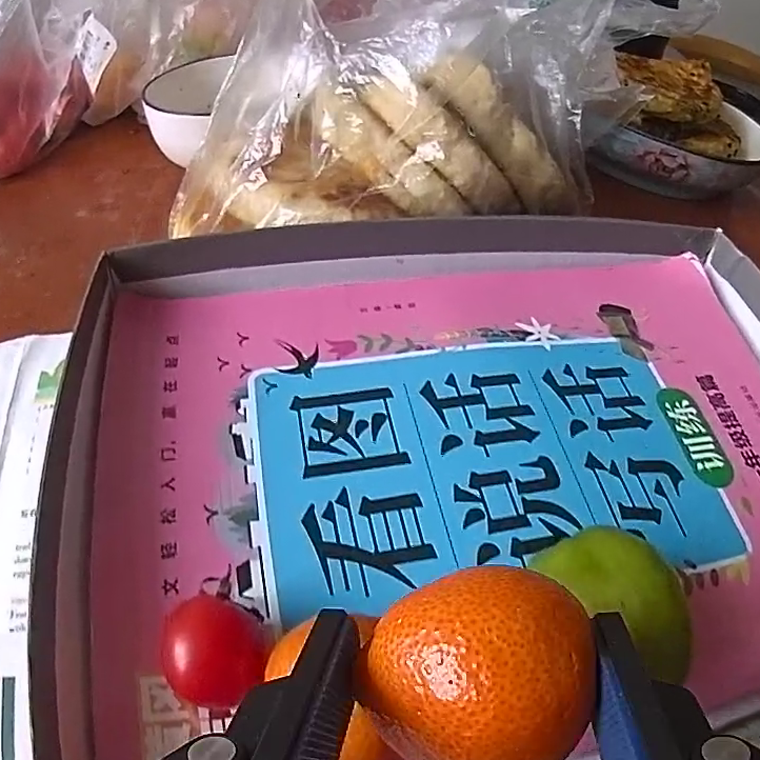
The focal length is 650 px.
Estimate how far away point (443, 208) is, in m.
0.275
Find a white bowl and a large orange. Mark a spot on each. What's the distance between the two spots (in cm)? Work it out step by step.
White bowl: at (182, 95), depth ≈ 33.8 cm
Large orange: at (480, 664), depth ≈ 9.9 cm
Difference in the image plane ≈ 32.6 cm
Depth difference = 33.8 - 9.9 = 23.9 cm
Total distance = √(difference in the image plane² + depth difference²) = √(32.6² + 23.9²) = 40.4 cm
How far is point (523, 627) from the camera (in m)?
0.102
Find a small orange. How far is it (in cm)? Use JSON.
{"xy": [363, 755], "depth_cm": 13.7}
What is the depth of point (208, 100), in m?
0.351
